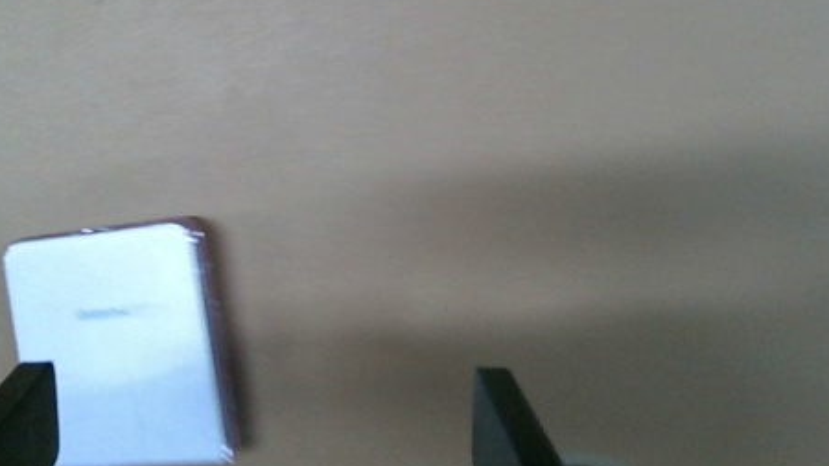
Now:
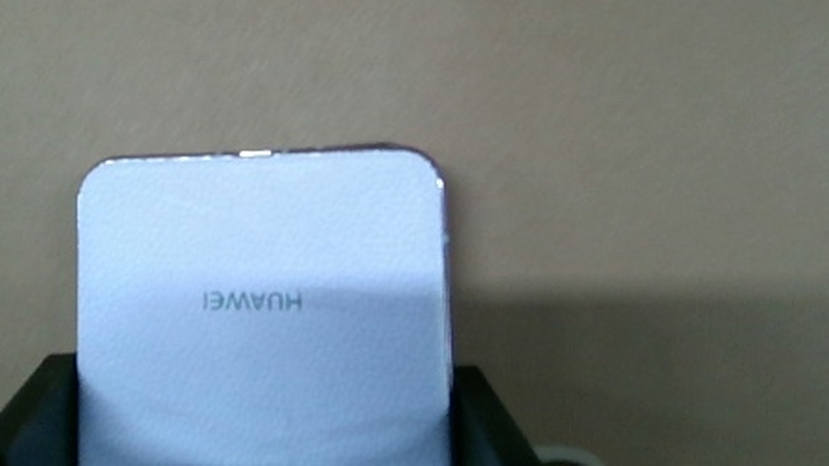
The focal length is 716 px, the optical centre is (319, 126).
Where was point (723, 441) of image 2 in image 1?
[390, 346]
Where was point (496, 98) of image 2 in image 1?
[247, 163]
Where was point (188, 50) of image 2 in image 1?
[65, 152]
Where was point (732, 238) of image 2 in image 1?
[388, 232]
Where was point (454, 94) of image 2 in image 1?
[222, 163]
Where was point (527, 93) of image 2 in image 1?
[265, 158]
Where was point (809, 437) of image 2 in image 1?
[436, 338]
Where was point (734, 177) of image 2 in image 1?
[387, 196]
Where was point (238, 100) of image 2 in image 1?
[99, 180]
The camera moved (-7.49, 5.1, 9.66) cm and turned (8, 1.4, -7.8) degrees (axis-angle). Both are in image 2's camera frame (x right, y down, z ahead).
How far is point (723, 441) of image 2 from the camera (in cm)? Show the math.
Match in image 1: (390, 346)
Lens distortion: small
With the camera's turn undone = (390, 346) rotated by (-8, -1.4, 7.8) degrees = (337, 467)
Shift in x = 337 − 723 = -386 px
Pixels from centre = 337 − 319 = 18 px
Depth = (focal length × move right − pixels from centre × move ahead) ÷ shift = (716 × (-7.49) − 18 × 9.66) ÷ (-386) = (-5362.84 − 173.88) ÷ (-386) = -5536.72 ÷ (-386) = 14.3 cm
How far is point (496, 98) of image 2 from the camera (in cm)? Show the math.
Match in image 1: (247, 163)
Lens distortion: small
With the camera's turn undone = (247, 163) rotated by (-8, -1.4, 7.8) degrees = (217, 253)
Shift in x = 217 − 496 = -279 px
Pixels from centre = 217 − 319 = -102 px
Depth = (focal length × move right − pixels from centre × move ahead) ÷ shift = (716 × (-7.49) − (-102) × 9.66) ÷ (-279) = (-5362.84 − (-985.32)) ÷ (-279) = -4377.52 ÷ (-279) = 15.7 cm
